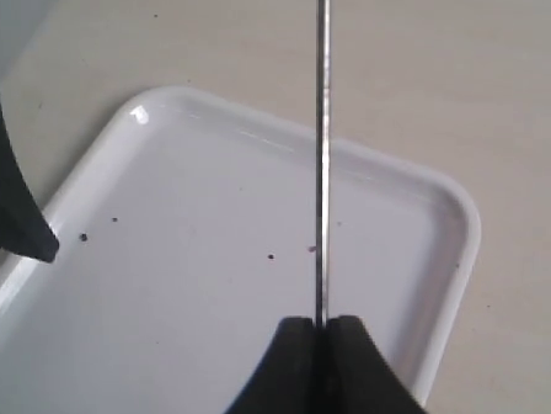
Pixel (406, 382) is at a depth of 24.5 cm.
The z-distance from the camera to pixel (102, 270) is 28.7 cm.
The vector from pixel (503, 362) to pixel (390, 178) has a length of 9.7 cm.
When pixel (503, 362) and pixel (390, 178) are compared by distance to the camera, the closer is pixel (503, 362).
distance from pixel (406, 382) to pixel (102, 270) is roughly 14.5 cm
